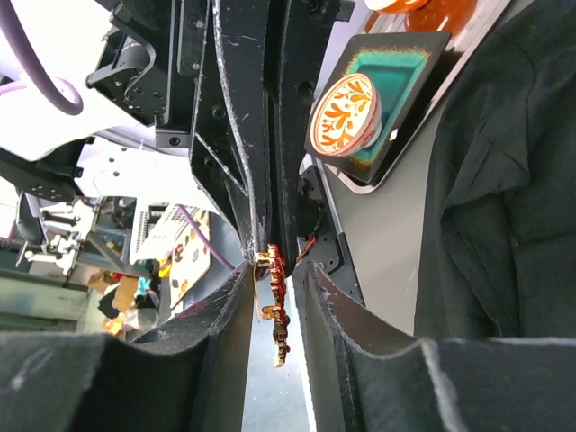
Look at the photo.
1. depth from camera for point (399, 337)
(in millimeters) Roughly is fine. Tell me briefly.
74 mm, roughly.
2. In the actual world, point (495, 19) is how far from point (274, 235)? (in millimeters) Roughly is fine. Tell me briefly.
Around 411 mm.
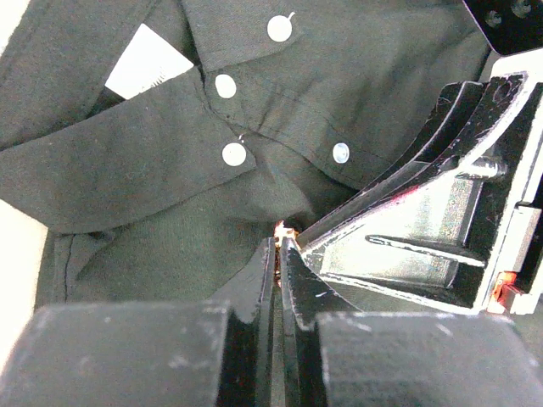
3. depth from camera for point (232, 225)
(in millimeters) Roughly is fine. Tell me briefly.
163 mm, roughly.
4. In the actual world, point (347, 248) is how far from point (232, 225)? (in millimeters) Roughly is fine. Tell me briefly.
Around 56 mm.
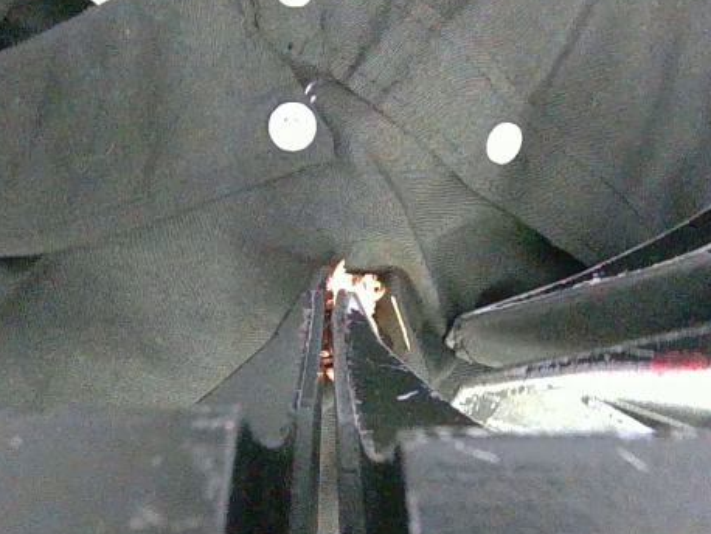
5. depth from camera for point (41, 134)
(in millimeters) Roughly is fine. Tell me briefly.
114 mm, roughly.
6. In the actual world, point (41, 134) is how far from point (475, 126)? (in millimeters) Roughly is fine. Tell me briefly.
Around 108 mm.
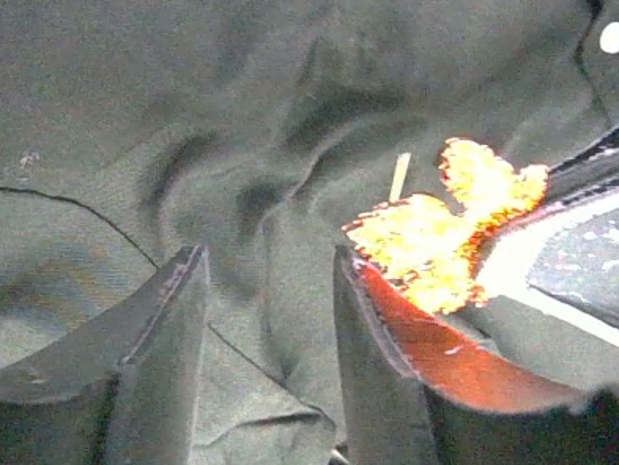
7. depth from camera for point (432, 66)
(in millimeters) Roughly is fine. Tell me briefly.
199 mm, roughly.
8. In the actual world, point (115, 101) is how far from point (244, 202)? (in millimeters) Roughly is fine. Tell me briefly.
Around 50 mm.
